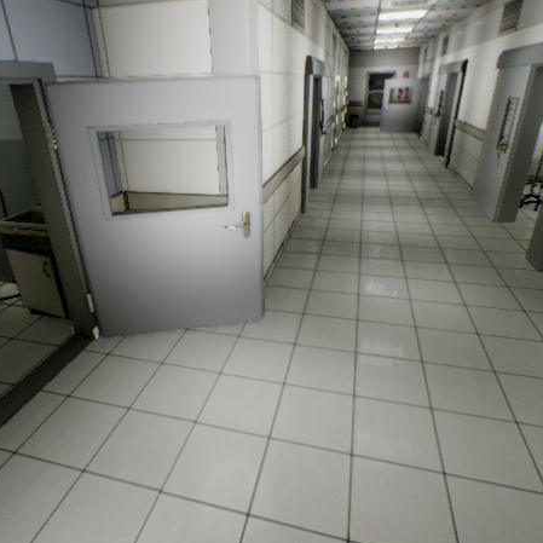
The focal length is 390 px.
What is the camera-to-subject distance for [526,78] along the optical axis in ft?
17.6

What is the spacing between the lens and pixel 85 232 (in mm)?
2910

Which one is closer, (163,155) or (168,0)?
(168,0)

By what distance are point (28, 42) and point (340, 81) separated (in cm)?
1314

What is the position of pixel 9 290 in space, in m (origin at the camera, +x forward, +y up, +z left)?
(4.17, -0.22, 2.98)

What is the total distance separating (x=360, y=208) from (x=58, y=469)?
19.4 ft

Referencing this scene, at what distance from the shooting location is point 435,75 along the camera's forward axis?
41.9ft

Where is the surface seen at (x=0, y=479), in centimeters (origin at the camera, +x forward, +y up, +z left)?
(213, -120, 157)

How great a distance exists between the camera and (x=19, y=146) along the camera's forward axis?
11.8ft

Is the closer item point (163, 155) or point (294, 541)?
point (294, 541)

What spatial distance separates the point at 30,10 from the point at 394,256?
14.2 ft

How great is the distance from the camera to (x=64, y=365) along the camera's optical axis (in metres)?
3.01

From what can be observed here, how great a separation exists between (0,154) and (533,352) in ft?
16.9

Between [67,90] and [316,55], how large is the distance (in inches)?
217

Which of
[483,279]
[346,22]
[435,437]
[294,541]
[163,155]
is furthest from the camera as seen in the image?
[346,22]

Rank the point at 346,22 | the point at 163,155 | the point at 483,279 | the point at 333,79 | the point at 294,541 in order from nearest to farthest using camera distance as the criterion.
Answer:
the point at 294,541 → the point at 163,155 → the point at 483,279 → the point at 346,22 → the point at 333,79

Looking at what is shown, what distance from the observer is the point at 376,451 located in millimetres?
2370

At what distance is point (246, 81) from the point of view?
273 centimetres

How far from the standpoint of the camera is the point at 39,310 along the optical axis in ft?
11.8

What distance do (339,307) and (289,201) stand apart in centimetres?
213

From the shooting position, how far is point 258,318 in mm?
3599

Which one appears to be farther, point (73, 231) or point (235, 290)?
point (235, 290)

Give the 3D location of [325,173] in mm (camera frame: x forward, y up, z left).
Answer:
(9635, 2411, -1299)
